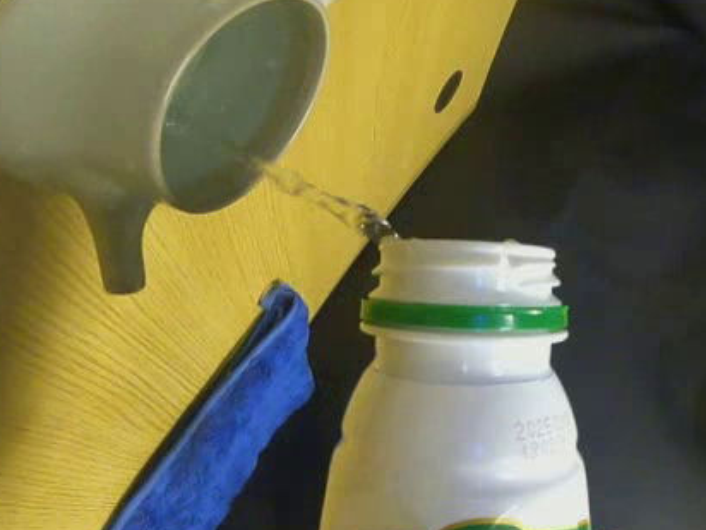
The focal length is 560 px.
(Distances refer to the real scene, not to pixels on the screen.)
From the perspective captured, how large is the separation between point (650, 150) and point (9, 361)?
2.129 ft

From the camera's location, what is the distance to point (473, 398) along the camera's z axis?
8.6 centimetres

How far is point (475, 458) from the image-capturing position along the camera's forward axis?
8.2cm

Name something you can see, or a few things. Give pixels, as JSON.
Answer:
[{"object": "open teapot", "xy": [148, 98]}]

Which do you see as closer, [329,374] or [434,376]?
[434,376]

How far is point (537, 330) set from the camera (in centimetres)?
8.9

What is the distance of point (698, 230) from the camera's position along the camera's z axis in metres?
0.547

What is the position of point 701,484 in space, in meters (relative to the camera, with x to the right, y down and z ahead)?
(0.328, 0.227, 0.399)

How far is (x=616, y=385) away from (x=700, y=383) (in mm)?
97

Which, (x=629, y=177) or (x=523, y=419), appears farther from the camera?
(x=629, y=177)

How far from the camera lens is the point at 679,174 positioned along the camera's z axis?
561mm

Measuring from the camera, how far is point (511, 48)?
0.603m

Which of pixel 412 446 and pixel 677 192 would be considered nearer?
pixel 412 446

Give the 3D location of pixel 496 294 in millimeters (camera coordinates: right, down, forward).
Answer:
(24, 5, 89)

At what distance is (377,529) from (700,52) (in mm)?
748

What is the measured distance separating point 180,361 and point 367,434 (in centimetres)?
29.4

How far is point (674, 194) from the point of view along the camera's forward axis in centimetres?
56.0

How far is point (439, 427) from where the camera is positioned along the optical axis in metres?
0.085
